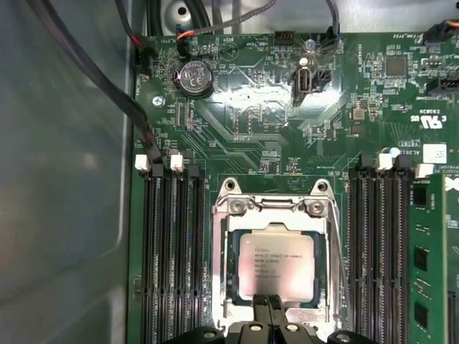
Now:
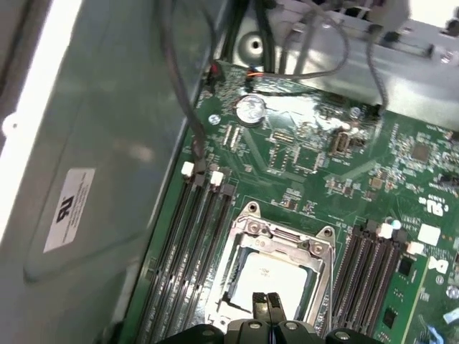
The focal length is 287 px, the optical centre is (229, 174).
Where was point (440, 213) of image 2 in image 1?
[439, 126]
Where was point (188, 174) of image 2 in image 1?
[144, 168]
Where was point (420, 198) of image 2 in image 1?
[412, 117]
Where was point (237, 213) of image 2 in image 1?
[215, 197]
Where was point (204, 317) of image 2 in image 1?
[214, 325]
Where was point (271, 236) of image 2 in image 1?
[260, 209]
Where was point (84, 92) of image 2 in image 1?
out of view
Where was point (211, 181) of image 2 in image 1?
[172, 167]
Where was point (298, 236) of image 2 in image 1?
[290, 200]
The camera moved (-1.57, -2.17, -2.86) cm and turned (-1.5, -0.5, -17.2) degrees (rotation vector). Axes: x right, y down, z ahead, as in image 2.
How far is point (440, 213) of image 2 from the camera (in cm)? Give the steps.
In image 1: (439, 126)
Lens distortion: small
With the camera's turn undone = (439, 126) rotated by (1.5, 0.5, 17.2) degrees = (449, 183)
Shift in y = 183 - 213 = -30 px
Pixels from centre = 183 - 174 = 9 px
Depth = (focal length * move down - pixels from centre * move ahead) / shift = (287 * (-2.17) - 9 * (-2.86)) / (-30) = (-622.79 - (-25.74)) / (-30) = -597.05 / (-30) = 19.9 cm
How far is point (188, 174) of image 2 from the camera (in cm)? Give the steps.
In image 1: (144, 168)
Lens distortion: small
With the camera's turn undone = (144, 168) rotated by (1.5, 0.5, 17.2) degrees = (153, 136)
Shift in y = 136 - 174 = -38 px
Pixels from centre = 136 - 174 = -38 px
Depth = (focal length * move down - pixels from centre * move ahead) / shift = (287 * (-2.17) - (-38) * (-2.86)) / (-38) = (-622.79 - 108.68) / (-38) = -731.47 / (-38) = 19.2 cm
